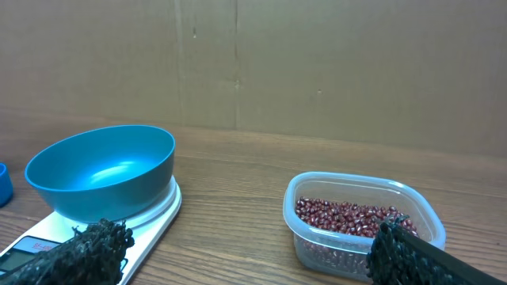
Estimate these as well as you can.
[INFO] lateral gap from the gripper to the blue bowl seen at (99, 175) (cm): left: 22.5
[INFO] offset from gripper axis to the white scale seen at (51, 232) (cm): left: 24.1 / down: 15.6
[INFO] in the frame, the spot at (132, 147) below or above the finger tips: above
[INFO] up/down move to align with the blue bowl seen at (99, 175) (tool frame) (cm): down: 13.0
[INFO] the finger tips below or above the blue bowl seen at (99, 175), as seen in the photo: below
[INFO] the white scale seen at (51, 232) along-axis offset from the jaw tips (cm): 15.9
